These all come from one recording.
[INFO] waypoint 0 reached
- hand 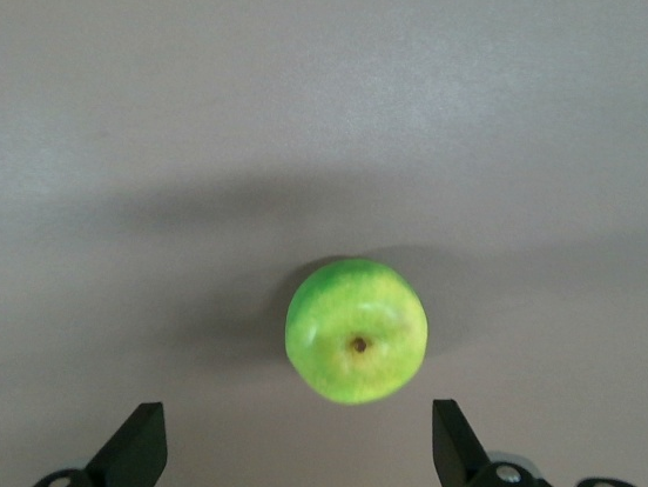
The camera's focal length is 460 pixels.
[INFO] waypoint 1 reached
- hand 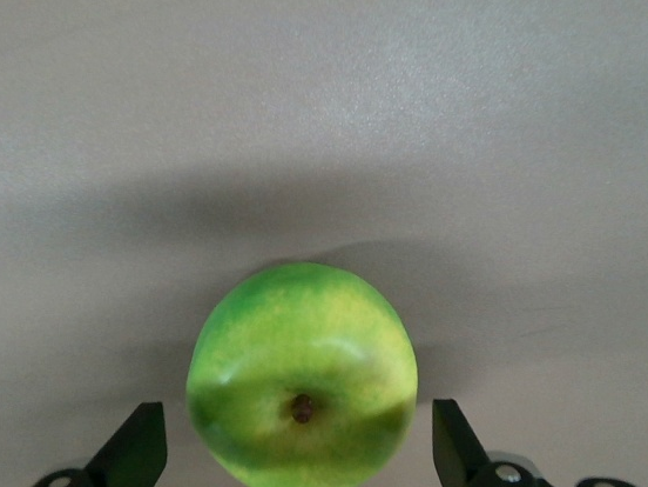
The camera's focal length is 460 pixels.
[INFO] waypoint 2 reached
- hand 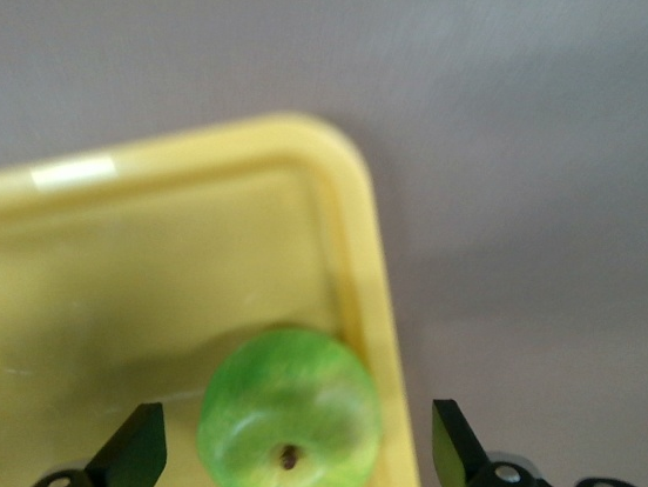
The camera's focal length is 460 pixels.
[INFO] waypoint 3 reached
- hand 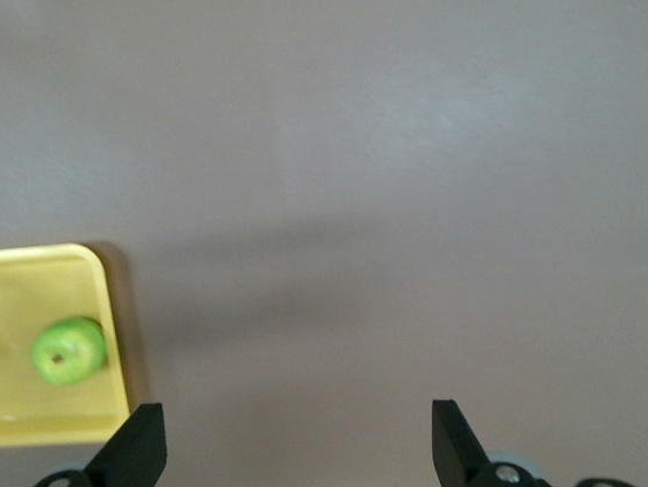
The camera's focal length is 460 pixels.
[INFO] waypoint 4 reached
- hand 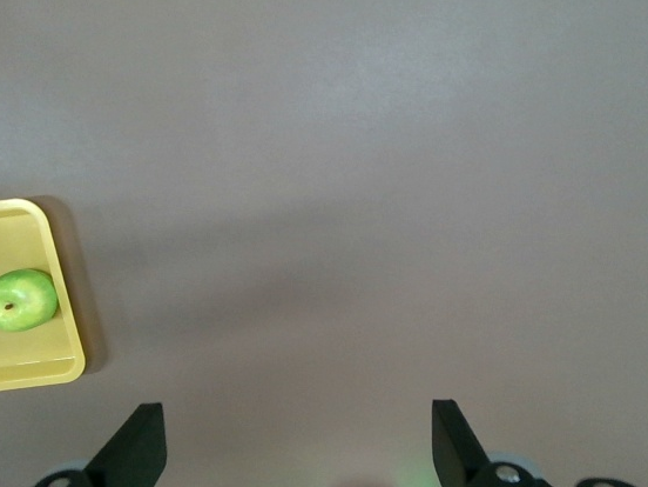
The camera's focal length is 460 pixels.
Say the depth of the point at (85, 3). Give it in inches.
22.0
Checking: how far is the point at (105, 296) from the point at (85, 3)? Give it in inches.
15.1
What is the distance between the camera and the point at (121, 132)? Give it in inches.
23.4
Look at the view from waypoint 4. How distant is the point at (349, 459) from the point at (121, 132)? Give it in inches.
22.7
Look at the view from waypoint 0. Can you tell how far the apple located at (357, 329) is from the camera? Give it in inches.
9.7
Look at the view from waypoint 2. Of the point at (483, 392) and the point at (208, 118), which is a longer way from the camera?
point at (483, 392)
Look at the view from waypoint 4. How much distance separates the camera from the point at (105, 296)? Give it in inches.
25.5
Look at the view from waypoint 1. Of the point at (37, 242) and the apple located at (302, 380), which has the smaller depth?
apple located at (302, 380)
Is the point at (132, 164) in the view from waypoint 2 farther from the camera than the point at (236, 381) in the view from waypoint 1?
Yes
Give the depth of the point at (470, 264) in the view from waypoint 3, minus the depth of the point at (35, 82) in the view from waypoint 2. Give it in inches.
13.1
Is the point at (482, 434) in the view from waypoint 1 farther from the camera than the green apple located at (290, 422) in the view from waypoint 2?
Yes
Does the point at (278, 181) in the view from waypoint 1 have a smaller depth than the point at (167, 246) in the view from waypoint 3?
Yes
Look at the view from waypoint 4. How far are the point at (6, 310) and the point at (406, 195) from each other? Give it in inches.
21.2
